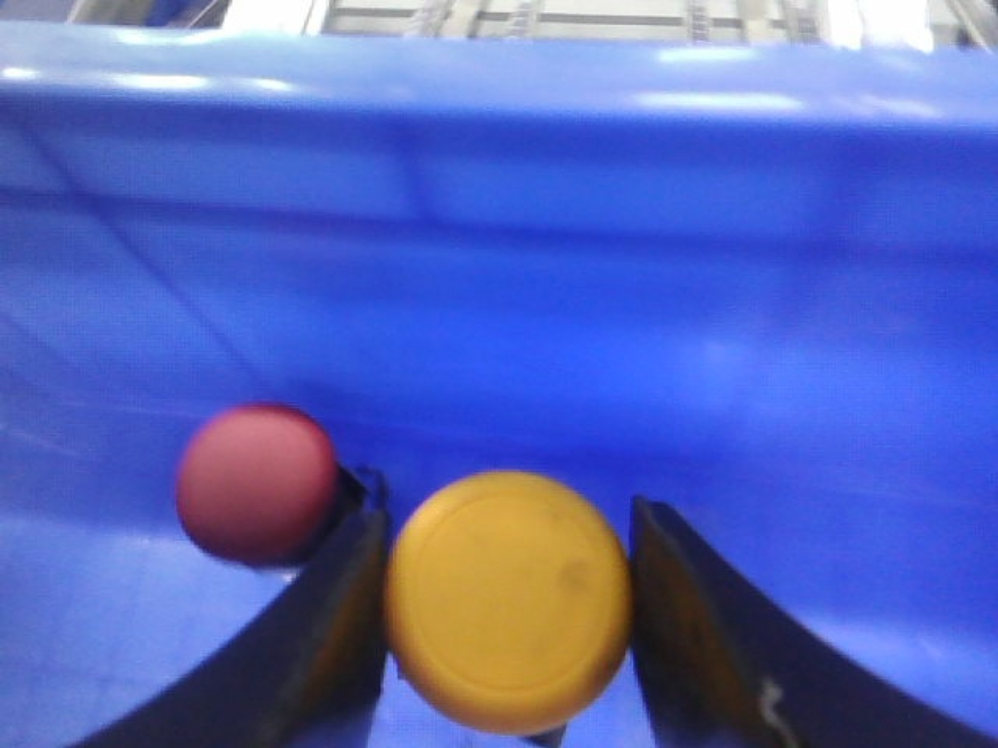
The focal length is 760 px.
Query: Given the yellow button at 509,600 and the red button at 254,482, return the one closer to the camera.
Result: The yellow button
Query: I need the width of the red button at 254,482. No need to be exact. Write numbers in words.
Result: Four centimetres
